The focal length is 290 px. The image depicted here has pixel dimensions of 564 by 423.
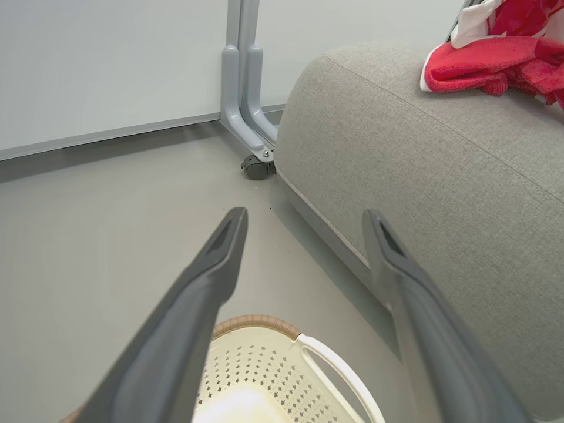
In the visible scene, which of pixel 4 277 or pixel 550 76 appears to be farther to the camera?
pixel 4 277

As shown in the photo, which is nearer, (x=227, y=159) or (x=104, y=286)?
(x=104, y=286)

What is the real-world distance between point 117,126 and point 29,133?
0.14 m

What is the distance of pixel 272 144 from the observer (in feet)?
2.30

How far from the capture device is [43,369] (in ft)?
1.22

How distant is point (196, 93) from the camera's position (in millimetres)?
653

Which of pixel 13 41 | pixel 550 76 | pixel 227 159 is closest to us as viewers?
pixel 550 76

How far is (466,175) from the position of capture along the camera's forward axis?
283 mm

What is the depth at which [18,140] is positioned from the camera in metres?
0.51

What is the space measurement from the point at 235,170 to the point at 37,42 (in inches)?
16.06

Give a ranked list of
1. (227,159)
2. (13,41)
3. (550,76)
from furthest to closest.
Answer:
(227,159), (13,41), (550,76)

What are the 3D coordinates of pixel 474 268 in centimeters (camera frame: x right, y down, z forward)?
(20.2, 6.0, 29.0)

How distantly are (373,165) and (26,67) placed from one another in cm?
55.4

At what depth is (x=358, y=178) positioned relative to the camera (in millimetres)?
379

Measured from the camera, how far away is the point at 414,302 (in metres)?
0.07

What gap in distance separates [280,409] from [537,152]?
16.32 inches

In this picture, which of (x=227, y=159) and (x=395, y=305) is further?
(x=227, y=159)

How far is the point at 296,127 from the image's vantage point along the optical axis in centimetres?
45.9

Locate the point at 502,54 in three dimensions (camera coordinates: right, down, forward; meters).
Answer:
(0.241, -0.172, 0.289)

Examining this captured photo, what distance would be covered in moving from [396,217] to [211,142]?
1.807 feet

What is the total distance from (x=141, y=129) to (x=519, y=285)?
692 mm

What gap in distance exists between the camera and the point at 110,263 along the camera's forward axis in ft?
1.59

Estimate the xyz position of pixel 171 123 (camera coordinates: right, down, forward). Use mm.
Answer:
(-250, -202, 664)
